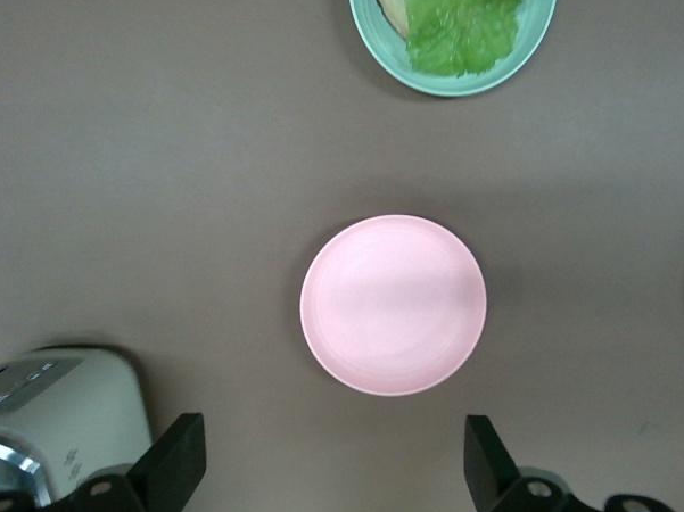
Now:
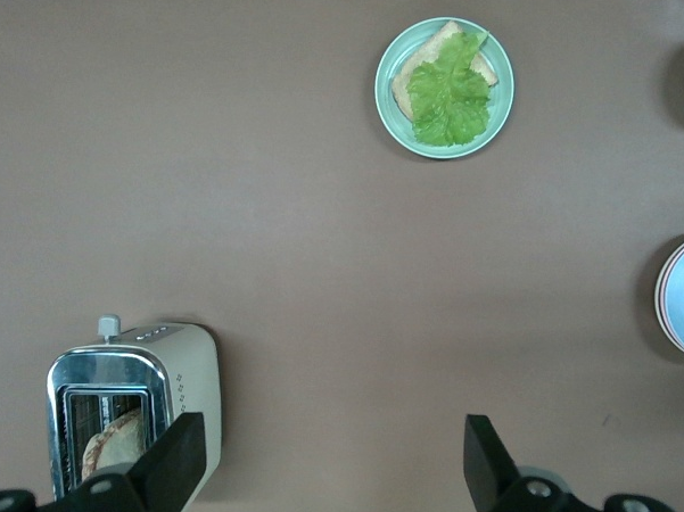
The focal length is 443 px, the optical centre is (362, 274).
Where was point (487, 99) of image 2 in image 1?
[518, 1]
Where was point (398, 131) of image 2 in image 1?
[384, 53]
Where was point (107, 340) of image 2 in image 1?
out of view
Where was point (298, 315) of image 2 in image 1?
[251, 326]
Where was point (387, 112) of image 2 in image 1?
[367, 22]
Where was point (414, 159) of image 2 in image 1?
[408, 97]
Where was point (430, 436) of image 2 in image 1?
[432, 463]
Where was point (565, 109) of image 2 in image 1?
[623, 18]
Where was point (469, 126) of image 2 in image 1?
[489, 45]
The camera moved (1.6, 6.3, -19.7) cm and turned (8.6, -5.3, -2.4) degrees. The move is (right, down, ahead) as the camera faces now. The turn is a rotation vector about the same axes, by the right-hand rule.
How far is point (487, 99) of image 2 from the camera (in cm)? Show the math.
Match in image 1: (518, 1)
Lens distortion: small
With the camera's turn undone = (518, 1) rotated by (-8.6, 5.3, 2.4) degrees = (561, 85)
Parallax in x = 561 - 487 = 74 px
Pixels from centre = 561 - 362 = 199 px
Depth = (focal length * move right - pixels from centre * move ahead) / parallax = (443 * 1.6 - 199 * (-19.7)) / 74 = (708.8 - (-3920.3)) / 74 = 4629.1 / 74 = 62.6 cm
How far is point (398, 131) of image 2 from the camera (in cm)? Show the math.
Match in image 1: (384, 53)
Lens distortion: small
With the camera's turn undone = (384, 53) rotated by (-8.6, 5.3, 2.4) degrees = (430, 131)
Parallax in x = 430 - 398 = 32 px
Pixels from centre = 430 - 362 = 68 px
Depth = (focal length * move right - pixels from centre * move ahead) / parallax = (443 * 1.6 - 68 * (-19.7)) / 32 = (708.8 - (-1339.6)) / 32 = 2048.4 / 32 = 64.0 cm
